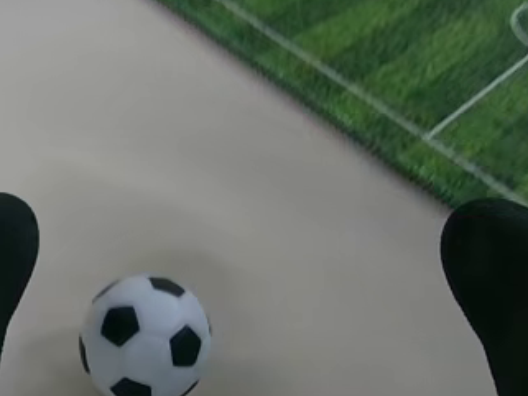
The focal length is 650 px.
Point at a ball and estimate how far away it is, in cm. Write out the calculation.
Pixel: (145, 339)
Edge pixels: (83, 324), (206, 358)
Apparent size = √((206 - 83)² + (358 - 324)²) = 128 px
Real size ≈ 2.1 cm
Depth = focal length · real size / apparent size = 650 · 2.1 / 128 = 10.7 cm
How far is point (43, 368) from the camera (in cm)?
11.6
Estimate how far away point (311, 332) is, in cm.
12.7
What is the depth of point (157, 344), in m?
0.104
